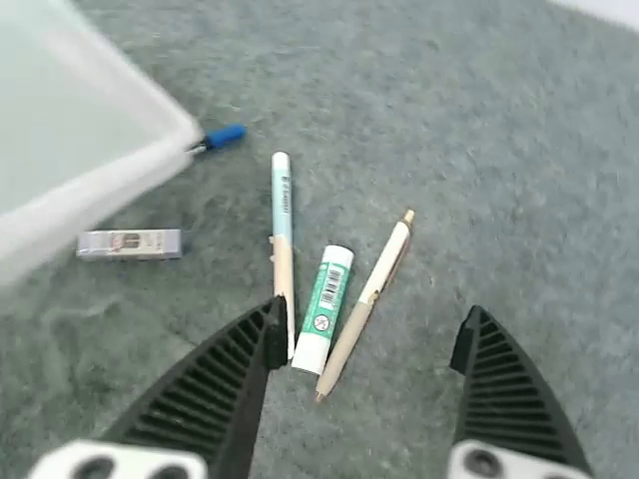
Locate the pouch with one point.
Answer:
(70, 150)

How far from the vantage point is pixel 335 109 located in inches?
13.86

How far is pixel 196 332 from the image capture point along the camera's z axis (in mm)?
282

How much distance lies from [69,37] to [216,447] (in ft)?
1.224

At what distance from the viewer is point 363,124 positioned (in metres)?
0.350

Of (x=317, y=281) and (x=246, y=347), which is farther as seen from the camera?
(x=317, y=281)

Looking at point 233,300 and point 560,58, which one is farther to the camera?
point 560,58

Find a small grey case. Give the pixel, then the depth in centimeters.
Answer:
(131, 242), 28.7 centimeters

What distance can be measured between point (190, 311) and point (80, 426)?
0.087 m

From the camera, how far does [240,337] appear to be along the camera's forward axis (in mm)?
115

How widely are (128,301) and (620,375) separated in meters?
0.327

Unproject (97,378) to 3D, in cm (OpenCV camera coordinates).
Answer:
(-13.7, 8.2, 26.8)

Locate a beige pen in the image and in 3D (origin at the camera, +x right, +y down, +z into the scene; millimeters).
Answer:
(378, 284), at (34, 30, 303)

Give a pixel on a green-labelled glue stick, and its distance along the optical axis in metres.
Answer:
(324, 308), 0.293 metres

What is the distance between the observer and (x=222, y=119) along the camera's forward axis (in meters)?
0.336

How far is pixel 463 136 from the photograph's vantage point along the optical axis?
35.8 cm

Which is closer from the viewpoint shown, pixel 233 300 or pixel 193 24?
pixel 233 300

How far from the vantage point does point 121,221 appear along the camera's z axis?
0.989ft

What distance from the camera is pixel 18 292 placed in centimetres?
28.0

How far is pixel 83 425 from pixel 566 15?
1.668ft

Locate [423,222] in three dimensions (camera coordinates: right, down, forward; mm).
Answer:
(69, -13, 325)
